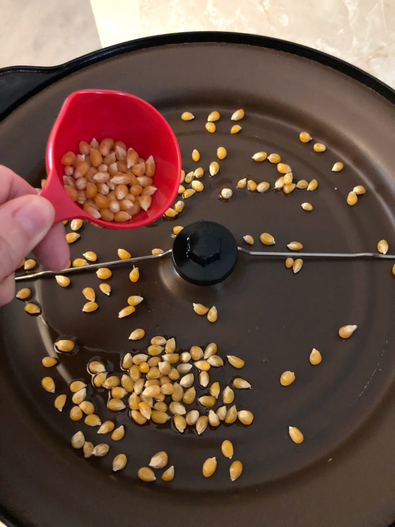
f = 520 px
Estimate the distance between the camera and the black knob near column 205, row 253. I need it in millimetres. Tell me briefly.
Approximately 277 millimetres.
Say the depth of the red measuring cup near column 118, row 127. I need it in millimetres. Tell me briefly.
It's roughly 286 millimetres from the lens.
Depth order question: does the measuring cup handle near column 60, row 200 come after the metal stirring rod near column 89, row 266 going away from the camera?
Nope.
Tell me the distance from the viewpoint to the pile of corn kernel in cup near column 109, row 179. I need it in millimetres. Tell me briefly.
Depth: 283 millimetres.
How far off is the spot at pixel column 199, row 402 from whoever took this picture in millimetres? Tell me briefly.
Close to 273 millimetres.
distance from camera to the spot at pixel column 159, row 309 in millimetres? Tell me briefly.
About 291 millimetres.
